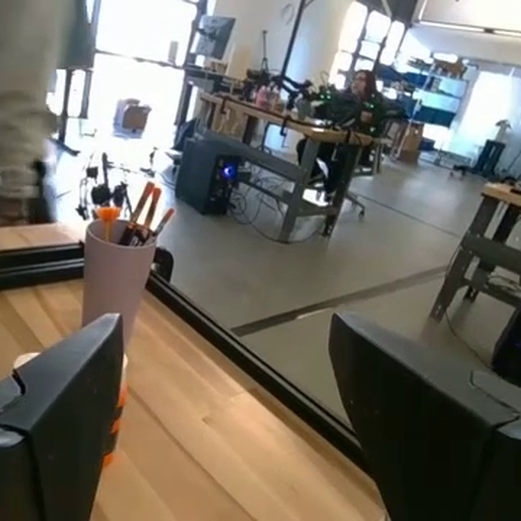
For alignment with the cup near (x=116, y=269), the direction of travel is left.
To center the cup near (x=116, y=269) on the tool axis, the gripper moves 3.5 in left and 5.0 in down.
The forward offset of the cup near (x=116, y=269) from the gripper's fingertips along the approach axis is 13.9 in.
